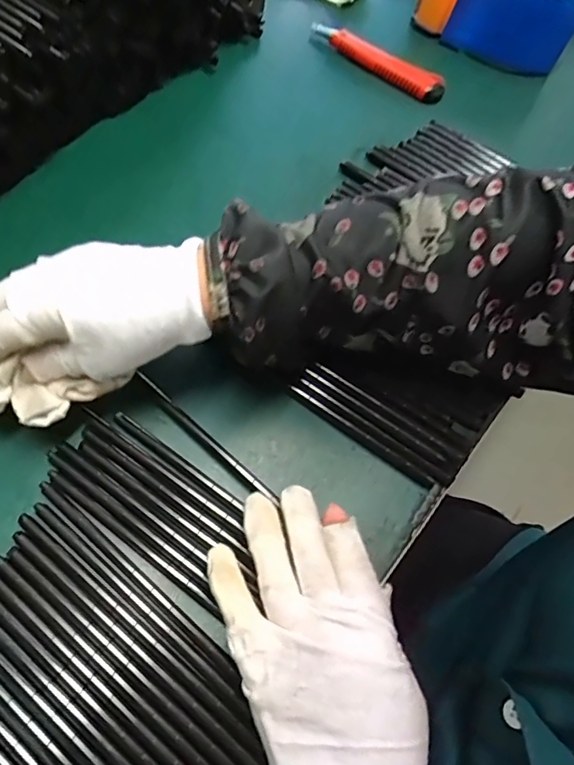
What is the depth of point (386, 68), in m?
0.446
